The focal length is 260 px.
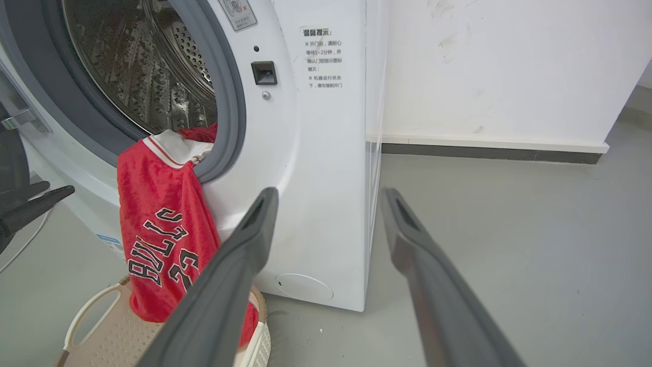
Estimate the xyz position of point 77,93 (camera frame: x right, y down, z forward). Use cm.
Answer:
(-38.8, -14.0, 38.4)

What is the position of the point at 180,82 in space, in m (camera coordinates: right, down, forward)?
(-0.389, -0.272, 0.680)

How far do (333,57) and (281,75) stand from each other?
62 millimetres

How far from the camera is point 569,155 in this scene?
787 mm

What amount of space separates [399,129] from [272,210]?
84.7cm

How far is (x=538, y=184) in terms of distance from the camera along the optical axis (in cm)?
75.2

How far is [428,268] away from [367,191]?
0.251 metres

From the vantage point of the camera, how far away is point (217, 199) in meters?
0.399

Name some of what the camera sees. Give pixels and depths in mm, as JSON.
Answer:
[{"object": "basket", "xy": [94, 331], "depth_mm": 415}, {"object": "dark skirting", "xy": [489, 153], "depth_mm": 847}]

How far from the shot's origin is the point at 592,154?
2.514 feet

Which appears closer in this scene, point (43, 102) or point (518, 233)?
point (43, 102)

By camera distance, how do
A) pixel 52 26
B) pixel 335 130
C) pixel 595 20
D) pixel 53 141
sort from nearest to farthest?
pixel 335 130
pixel 52 26
pixel 53 141
pixel 595 20

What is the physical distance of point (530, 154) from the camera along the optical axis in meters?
0.813

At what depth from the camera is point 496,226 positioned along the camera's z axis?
25.97 inches

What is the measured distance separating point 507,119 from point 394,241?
0.882m

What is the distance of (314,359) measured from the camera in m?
0.478

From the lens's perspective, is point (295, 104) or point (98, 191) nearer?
point (295, 104)

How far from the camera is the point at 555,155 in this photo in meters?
0.798
